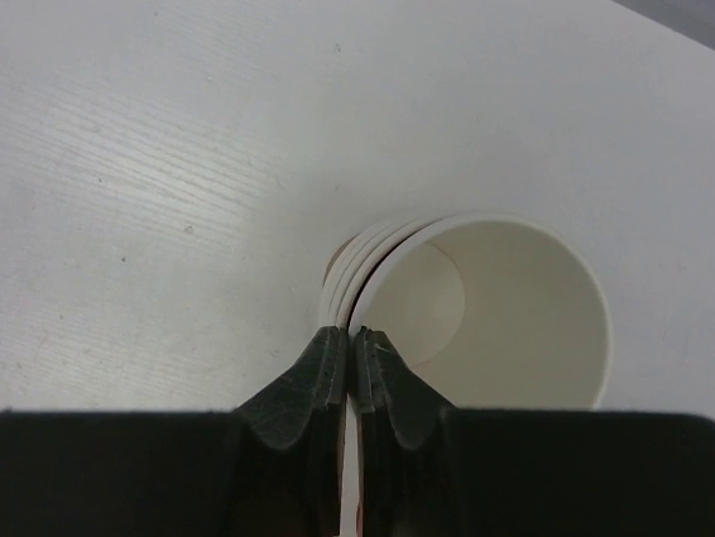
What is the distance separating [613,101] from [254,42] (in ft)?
0.71

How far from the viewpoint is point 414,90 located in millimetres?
281

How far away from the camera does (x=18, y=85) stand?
0.25 m

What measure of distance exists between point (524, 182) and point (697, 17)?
16.2cm

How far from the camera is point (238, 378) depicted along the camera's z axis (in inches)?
11.24

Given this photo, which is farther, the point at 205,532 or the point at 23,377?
the point at 23,377

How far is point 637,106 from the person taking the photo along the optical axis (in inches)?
11.91

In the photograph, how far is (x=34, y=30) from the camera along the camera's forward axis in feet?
0.81

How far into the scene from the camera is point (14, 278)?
0.856 ft

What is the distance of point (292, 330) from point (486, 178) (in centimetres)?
14.5

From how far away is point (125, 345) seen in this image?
0.899 ft

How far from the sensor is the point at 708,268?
323 mm

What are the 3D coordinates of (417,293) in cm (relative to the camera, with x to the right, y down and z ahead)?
(3.0, 1.3, 25.3)

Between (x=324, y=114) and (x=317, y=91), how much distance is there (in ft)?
0.04

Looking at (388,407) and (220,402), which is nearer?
(388,407)

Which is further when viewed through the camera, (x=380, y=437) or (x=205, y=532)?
(x=380, y=437)

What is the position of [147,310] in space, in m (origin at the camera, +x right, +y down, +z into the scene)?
(-0.116, 0.023, 0.273)

